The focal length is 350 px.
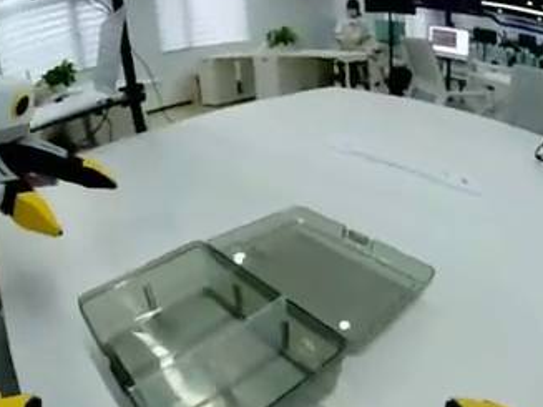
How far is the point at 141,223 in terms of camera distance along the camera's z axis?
16.48 inches

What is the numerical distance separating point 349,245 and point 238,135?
48.1 centimetres

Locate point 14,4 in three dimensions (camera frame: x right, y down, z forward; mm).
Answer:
(-3286, -2827, 3177)

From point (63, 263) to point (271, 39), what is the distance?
4.408 meters

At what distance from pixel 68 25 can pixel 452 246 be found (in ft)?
16.669

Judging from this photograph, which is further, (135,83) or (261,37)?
(261,37)

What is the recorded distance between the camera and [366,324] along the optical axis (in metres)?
0.221

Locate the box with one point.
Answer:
[210,339]

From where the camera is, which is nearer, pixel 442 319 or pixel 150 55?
pixel 442 319

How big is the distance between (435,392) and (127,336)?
0.237 meters

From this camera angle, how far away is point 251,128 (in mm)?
775

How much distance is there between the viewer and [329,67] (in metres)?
4.229

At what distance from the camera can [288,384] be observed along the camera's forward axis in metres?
0.208

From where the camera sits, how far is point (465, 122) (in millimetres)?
828

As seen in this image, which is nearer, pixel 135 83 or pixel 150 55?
pixel 135 83

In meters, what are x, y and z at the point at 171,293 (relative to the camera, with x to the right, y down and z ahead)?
(-0.084, 0.075, 0.282)

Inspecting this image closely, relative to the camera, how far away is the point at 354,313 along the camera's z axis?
0.764 feet

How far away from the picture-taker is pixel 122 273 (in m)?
0.329
